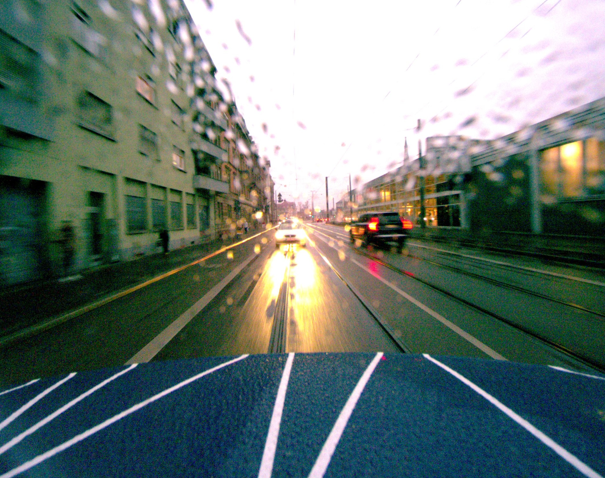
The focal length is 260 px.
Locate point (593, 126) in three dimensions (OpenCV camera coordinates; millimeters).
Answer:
(12465, -4857, 11528)

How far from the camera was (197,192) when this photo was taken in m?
18.7

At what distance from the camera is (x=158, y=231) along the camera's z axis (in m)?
13.1

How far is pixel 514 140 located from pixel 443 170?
3989 mm

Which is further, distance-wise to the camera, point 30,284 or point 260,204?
point 260,204

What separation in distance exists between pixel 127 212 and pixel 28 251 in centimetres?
445

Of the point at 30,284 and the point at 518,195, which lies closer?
the point at 30,284

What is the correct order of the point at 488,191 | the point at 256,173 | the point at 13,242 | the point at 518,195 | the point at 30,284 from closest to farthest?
the point at 13,242, the point at 30,284, the point at 518,195, the point at 488,191, the point at 256,173

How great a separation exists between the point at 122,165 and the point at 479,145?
23.1m

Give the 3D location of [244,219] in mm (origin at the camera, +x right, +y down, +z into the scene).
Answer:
(-8526, -2891, 37356)

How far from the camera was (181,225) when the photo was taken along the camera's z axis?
16272 mm

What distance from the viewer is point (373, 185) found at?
137ft

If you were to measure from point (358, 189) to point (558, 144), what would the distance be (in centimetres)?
3848

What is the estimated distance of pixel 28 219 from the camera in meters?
6.85

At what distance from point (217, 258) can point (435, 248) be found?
10330 millimetres

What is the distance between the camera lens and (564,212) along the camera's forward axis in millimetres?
13115

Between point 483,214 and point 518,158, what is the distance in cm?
435

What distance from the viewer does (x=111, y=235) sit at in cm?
977

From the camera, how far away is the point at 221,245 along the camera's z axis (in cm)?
1739

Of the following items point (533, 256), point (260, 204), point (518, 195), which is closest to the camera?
point (533, 256)

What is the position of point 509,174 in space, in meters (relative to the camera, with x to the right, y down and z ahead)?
(12.29, -3.92, 16.00)

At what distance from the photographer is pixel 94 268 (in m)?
9.30

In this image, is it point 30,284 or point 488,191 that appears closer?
point 30,284
